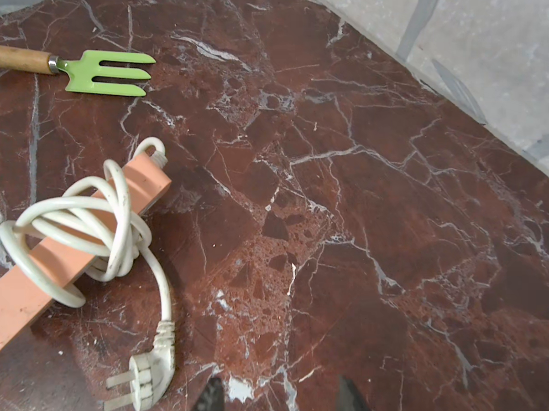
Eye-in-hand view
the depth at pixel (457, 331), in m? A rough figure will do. 0.25 m
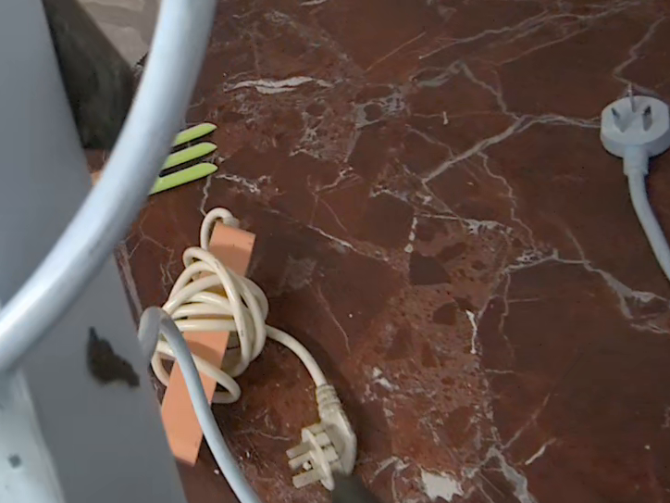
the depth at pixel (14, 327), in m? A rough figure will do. 0.09 m
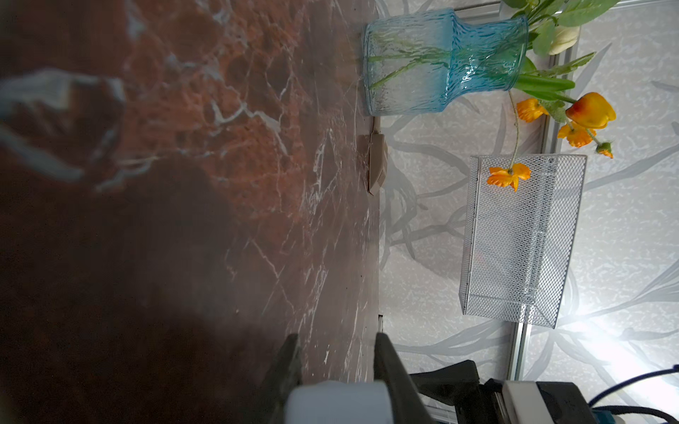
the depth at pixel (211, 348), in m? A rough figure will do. 0.08 m
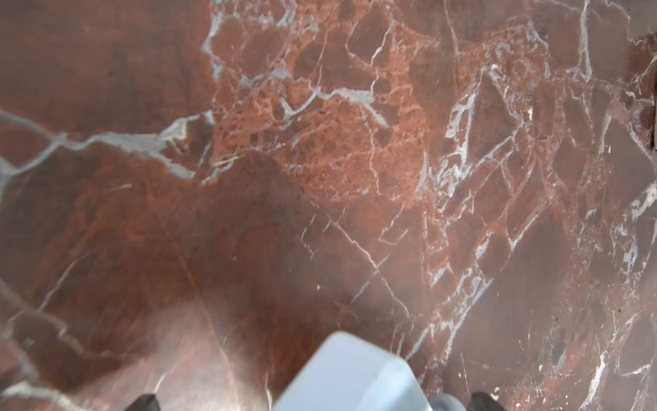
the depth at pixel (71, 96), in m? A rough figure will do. 0.10 m
